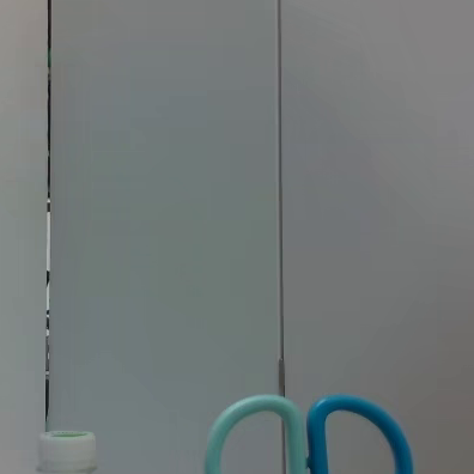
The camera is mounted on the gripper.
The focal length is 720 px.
[request] Can you estimate how wide the white cap actually is?
A) 1.4 centimeters
B) 3.0 centimeters
[reply] B
